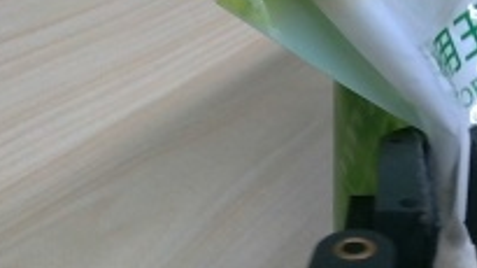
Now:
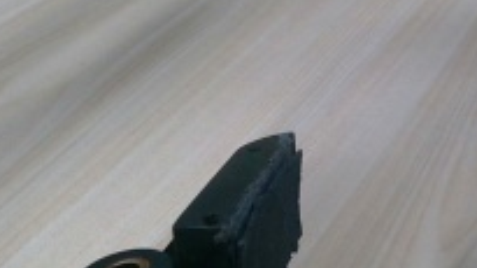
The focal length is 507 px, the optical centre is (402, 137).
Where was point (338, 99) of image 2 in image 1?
out of view
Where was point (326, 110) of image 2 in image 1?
out of view
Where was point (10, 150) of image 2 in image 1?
out of view
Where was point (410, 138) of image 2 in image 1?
out of view
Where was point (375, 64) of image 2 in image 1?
out of view
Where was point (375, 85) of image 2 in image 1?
out of view
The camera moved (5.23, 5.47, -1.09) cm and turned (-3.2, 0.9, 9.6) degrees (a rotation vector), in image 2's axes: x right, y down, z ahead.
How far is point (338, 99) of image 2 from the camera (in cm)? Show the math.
In image 1: out of view, so can't triangulate
Depth ≈ 21.2 cm
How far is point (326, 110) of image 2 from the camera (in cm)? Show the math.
In image 1: out of view, so can't triangulate
Depth ≈ 20.9 cm
